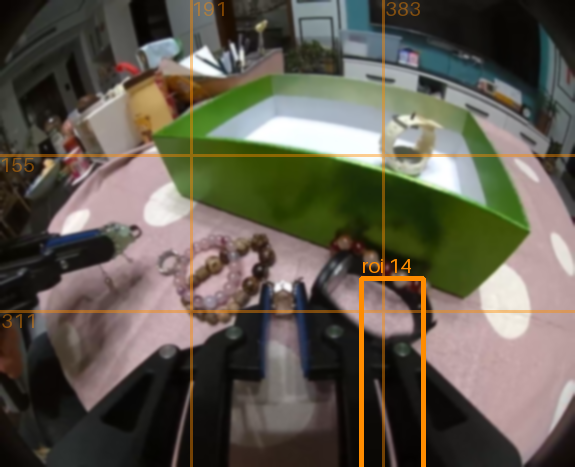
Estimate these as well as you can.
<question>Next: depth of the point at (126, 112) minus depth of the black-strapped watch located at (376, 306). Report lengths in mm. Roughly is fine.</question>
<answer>The point at (126, 112) sits 169 millimetres further back.</answer>
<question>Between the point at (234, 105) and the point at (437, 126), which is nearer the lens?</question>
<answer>Pretty sure it's the point at (437, 126).</answer>
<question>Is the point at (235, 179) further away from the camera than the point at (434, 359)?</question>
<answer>Yes.</answer>
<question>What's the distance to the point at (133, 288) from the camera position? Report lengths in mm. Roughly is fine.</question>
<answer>The point at (133, 288) sits about 147 millimetres away.</answer>
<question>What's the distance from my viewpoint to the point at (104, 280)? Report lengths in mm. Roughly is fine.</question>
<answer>Somewhere near 153 millimetres.</answer>
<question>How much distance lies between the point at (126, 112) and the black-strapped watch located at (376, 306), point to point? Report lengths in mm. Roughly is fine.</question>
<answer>482 millimetres or so.</answer>
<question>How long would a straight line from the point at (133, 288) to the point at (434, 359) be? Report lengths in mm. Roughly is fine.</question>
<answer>About 222 millimetres apart.</answer>
